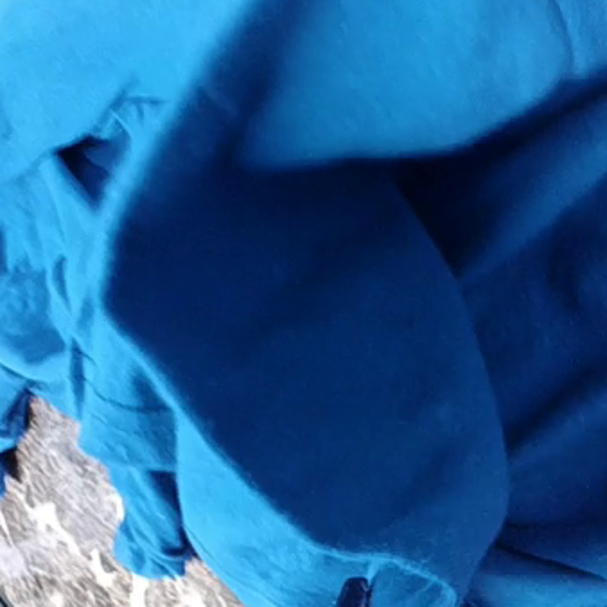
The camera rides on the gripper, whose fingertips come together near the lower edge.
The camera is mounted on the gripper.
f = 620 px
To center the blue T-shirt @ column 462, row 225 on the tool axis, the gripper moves 1.7cm to the right and 4.9cm up.
